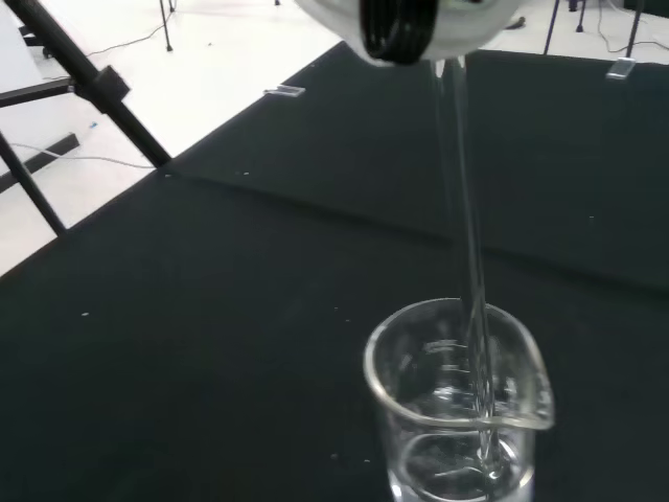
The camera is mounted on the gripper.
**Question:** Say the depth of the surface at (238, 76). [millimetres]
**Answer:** Somewhere near 2786 mm.

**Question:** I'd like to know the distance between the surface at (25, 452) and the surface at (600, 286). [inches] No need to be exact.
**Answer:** It comes to 14 in.

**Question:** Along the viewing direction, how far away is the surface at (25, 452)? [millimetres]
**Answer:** Roughly 376 mm.

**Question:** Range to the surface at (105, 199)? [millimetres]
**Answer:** Roughly 2120 mm from the viewpoint.

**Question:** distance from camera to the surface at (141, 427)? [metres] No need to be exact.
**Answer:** Looks like 0.38 m.

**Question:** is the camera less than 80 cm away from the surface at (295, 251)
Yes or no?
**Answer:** yes

